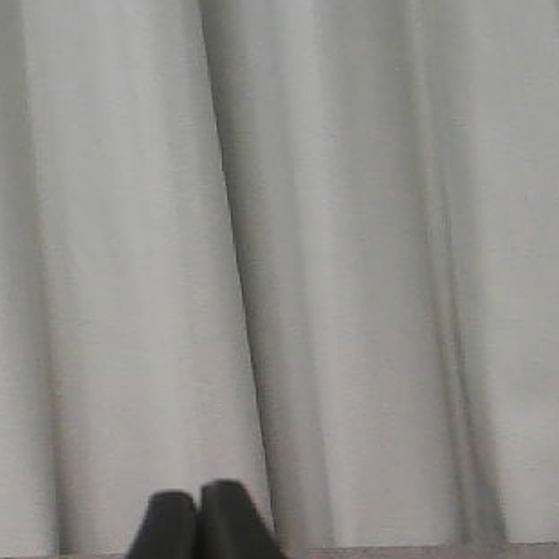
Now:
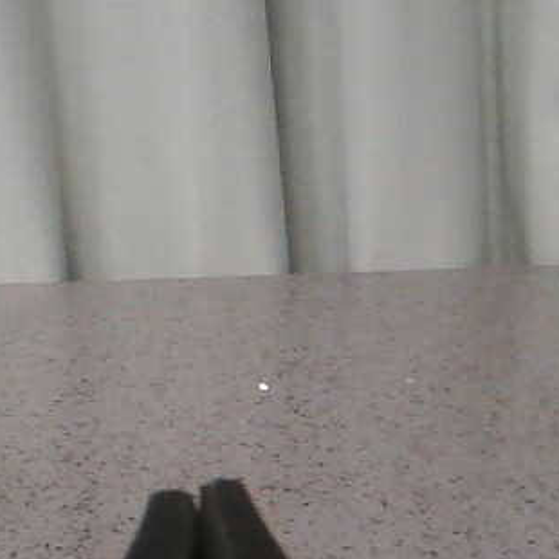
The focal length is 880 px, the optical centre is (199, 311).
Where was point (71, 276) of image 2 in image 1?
[63, 550]
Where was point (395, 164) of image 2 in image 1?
[372, 442]
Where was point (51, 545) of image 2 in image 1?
out of view
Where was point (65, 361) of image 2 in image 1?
out of view
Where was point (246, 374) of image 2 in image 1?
out of view
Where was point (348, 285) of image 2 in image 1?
out of view
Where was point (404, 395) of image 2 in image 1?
out of view
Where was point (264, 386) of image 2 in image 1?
out of view
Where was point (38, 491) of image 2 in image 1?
out of view
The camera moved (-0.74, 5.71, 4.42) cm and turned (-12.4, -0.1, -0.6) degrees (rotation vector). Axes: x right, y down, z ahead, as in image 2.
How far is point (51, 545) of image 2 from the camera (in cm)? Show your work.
Match in image 1: out of view, so can't triangulate
Estimated depth ≈ 32.2 cm
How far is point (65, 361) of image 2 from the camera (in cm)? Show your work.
Match in image 1: out of view, so can't triangulate
Estimated depth ≈ 50.3 cm
